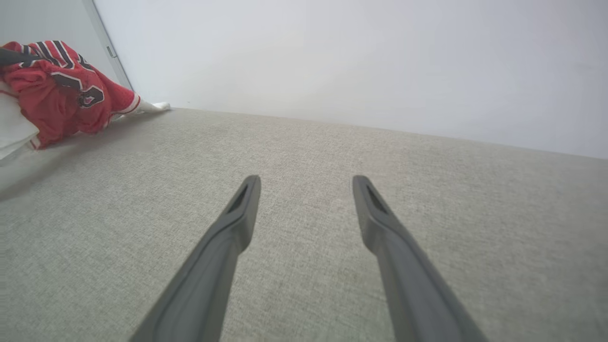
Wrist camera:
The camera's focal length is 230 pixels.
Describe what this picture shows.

Two dark gripper fingers reach over a plain grey textured surface in front of a pale wall, with a bunched-up red, white and black jersey-like cloth at the far left.

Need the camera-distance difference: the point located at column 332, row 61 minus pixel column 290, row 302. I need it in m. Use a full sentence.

The range offset of the point located at column 332, row 61 beyond pixel column 290, row 302 is 0.356 m.

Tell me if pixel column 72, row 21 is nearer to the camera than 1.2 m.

yes

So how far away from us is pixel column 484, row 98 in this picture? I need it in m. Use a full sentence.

From the viewpoint of this photo, pixel column 484, row 98 is 0.414 m away.

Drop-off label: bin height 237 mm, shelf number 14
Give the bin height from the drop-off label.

237 mm

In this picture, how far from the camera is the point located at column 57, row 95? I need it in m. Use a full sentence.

The distance between the lens and the point located at column 57, row 95 is 0.288 m.

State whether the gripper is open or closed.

The gripper is open.

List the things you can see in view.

A red, white and black cloth, a grey textured surface, a pale wall and two gripper fingers.

